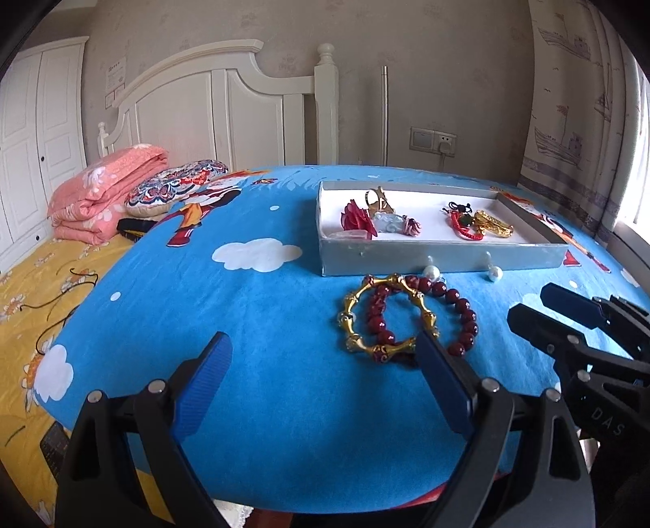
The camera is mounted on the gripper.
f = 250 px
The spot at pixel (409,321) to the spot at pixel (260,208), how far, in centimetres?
25.8 centimetres.
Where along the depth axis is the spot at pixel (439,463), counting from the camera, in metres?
0.081 metres.
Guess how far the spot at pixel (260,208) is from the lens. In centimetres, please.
33.6 centimetres.
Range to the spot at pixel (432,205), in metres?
0.326 metres.
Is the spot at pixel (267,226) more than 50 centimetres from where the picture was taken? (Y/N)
N.
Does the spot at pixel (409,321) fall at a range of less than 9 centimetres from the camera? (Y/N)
N.
